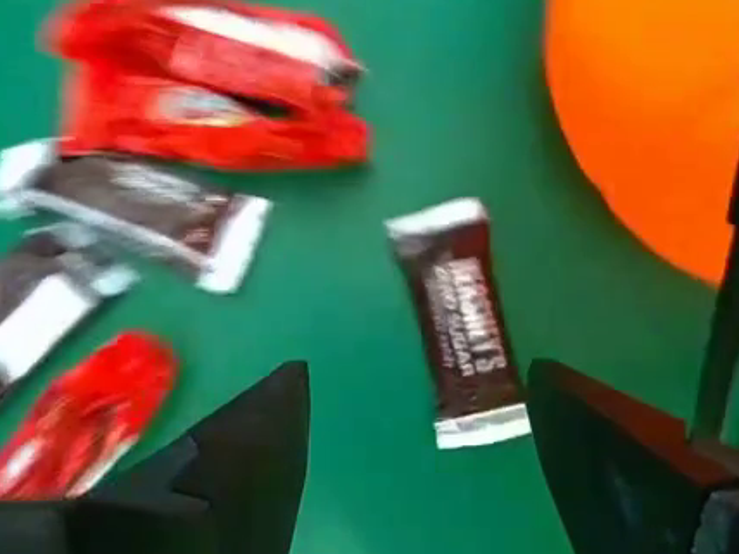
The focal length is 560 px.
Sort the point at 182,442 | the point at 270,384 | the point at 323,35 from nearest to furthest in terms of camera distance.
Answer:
the point at 182,442, the point at 270,384, the point at 323,35

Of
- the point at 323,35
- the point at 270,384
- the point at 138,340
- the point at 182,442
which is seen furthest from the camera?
the point at 323,35

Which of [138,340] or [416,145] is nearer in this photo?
[138,340]

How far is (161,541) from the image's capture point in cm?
4.7

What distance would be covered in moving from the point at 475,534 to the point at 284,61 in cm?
15.4

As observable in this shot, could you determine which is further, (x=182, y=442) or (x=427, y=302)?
(x=427, y=302)

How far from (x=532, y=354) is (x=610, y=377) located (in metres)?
0.03

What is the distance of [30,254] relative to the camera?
16.6cm

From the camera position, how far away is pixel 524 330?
0.18m

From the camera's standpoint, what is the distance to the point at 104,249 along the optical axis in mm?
171

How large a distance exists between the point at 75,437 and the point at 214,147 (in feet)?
0.29

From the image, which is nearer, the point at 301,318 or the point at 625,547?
the point at 625,547

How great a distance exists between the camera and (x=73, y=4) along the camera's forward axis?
7.41 inches

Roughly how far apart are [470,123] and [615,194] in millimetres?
53

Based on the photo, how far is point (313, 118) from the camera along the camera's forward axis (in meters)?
0.17

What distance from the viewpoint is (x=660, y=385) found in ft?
0.58

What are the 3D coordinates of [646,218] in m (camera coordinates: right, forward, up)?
(0.080, 0.161, 0.017)

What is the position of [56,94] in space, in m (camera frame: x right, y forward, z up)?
(-0.102, 0.183, 0.060)

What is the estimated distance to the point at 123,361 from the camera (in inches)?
5.99

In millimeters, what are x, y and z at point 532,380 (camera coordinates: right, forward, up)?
(30, 103, -19)

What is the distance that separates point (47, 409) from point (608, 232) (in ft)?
0.58

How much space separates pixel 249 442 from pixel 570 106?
137 millimetres

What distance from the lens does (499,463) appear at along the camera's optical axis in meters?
0.17
